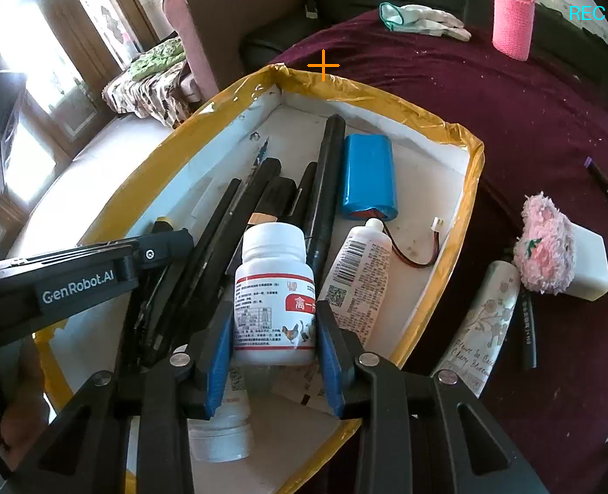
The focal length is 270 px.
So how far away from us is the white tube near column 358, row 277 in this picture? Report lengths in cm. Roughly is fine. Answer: Close to 13 centimeters.
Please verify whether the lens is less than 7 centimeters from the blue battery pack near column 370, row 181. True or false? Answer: False.
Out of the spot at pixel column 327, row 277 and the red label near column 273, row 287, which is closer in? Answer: It's the red label near column 273, row 287.
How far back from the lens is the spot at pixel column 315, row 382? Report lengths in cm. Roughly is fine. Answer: Its depth is about 12 centimeters.
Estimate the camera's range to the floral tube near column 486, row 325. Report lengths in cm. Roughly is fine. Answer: Roughly 11 centimeters.
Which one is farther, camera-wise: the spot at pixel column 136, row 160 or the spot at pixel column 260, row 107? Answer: Probably the spot at pixel column 136, row 160.
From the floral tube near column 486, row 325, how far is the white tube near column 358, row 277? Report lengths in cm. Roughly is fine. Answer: About 8 centimeters, straight-line.
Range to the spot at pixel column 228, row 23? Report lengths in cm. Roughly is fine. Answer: I'd say 88 centimeters.
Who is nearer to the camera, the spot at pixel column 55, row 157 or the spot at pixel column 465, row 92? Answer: the spot at pixel column 465, row 92
